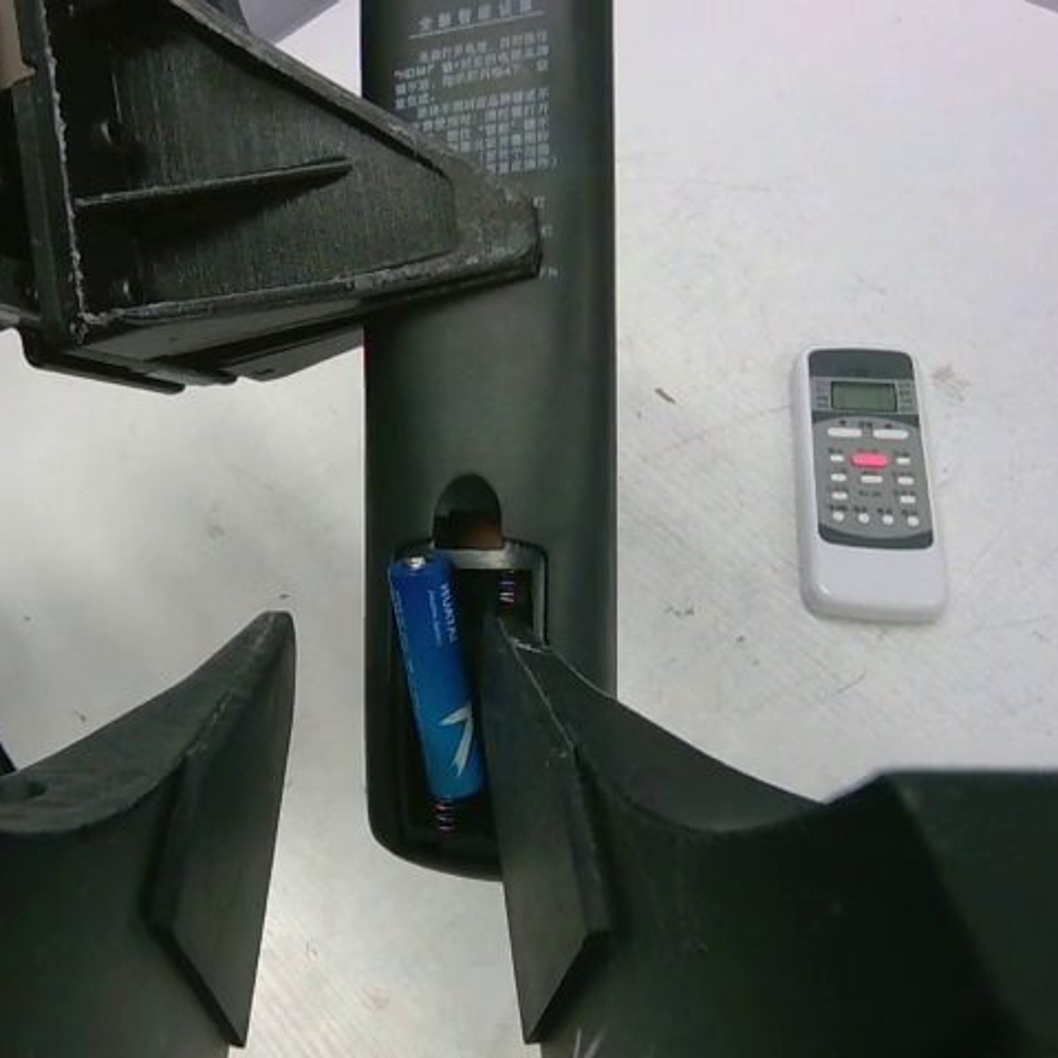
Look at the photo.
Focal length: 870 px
1. Claim one says the blue battery seen at (419, 583) is the smaller object; claim two says the white remote seen at (871, 534) is the smaller object. Which is wrong, claim one or claim two?
(A) claim one
(B) claim two
(B) claim two
2. Suppose the blue battery seen at (419, 583) gets towed away from the white remote seen at (871, 534). Which side of the blue battery seen at (419, 583) is at the back, right or left?
(A) left
(B) right
(B) right
3. The left gripper takes the blue battery seen at (419, 583) and the right gripper takes the white remote seen at (871, 534), both held across their width. Which gripper is closed further, right arm or left arm?
(A) left arm
(B) right arm
(A) left arm
4. If motion from the blue battery seen at (419, 583)'s position to the white remote seen at (871, 534)'s position continued one more equal step, would it end up to the left or right of the white remote seen at (871, 534)?
(A) right
(B) left
(A) right
5. Would an on-camera flash light the white remote seen at (871, 534) more strongly than the blue battery seen at (419, 583)?
(A) no
(B) yes
(A) no
6. Assuming the white remote seen at (871, 534) and the blue battery seen at (419, 583) were identical in real size, which would cover fewer pixels, the white remote seen at (871, 534) or the blue battery seen at (419, 583)?
(A) the blue battery
(B) the white remote
(B) the white remote
